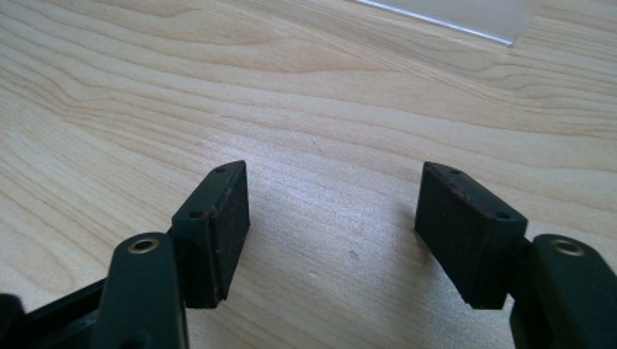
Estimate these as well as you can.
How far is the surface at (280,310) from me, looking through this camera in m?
0.093 m
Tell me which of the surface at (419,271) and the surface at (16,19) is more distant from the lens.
the surface at (16,19)
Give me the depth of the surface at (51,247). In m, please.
0.102 m
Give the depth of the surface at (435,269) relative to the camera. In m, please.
0.099 m
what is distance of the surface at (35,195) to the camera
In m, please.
0.112 m
